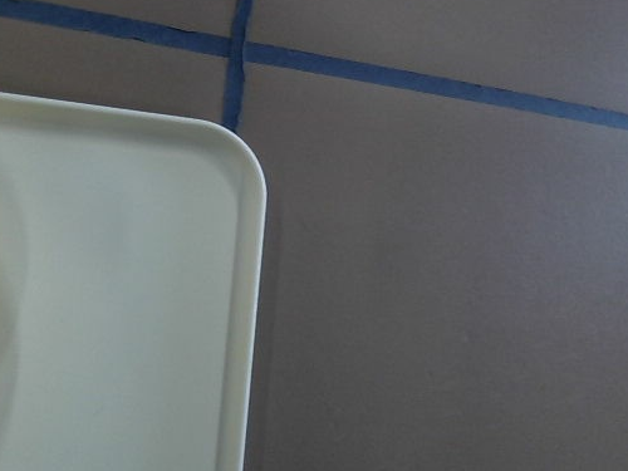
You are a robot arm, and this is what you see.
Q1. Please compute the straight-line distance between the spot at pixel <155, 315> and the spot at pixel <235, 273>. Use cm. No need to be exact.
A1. roughly 4 centimetres

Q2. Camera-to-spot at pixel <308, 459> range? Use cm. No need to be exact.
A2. 29 centimetres.

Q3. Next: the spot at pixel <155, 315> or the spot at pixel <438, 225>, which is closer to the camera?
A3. The spot at pixel <155, 315> is the nearer one.

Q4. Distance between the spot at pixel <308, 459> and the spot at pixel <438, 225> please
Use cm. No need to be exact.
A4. Close to 14 centimetres.

